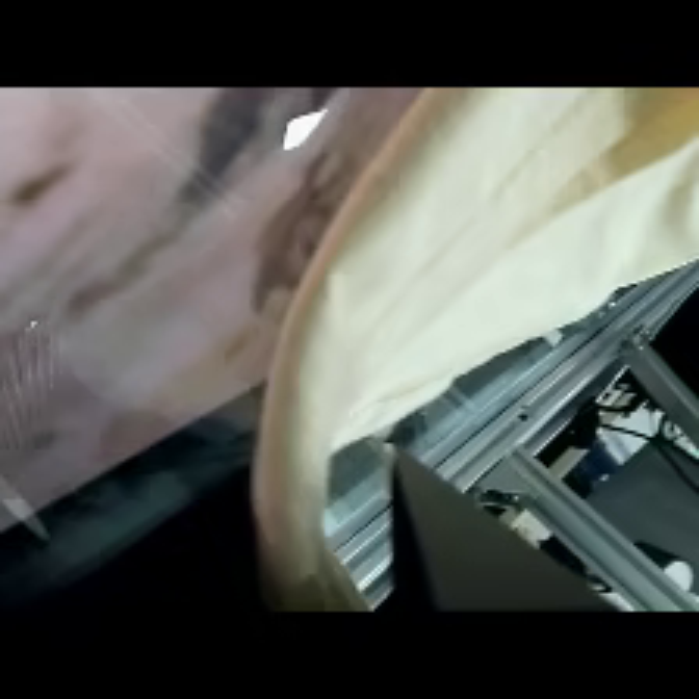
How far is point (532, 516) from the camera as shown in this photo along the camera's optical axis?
43.4 cm

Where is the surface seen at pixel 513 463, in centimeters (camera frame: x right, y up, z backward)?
(11.2, -6.1, -45.0)

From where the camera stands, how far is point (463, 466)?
43.6 cm

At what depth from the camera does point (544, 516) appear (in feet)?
1.42

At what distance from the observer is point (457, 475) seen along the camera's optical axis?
42.8cm

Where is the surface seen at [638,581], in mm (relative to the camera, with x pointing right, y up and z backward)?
(174, -123, -418)

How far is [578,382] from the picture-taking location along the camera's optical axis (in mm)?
523

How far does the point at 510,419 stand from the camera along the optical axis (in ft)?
1.53

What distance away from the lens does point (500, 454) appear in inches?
17.80

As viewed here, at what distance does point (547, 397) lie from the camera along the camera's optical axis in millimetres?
498

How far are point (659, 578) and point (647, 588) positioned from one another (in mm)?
13

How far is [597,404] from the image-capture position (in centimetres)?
74.5

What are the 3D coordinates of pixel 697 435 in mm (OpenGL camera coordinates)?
(265, -53, -534)
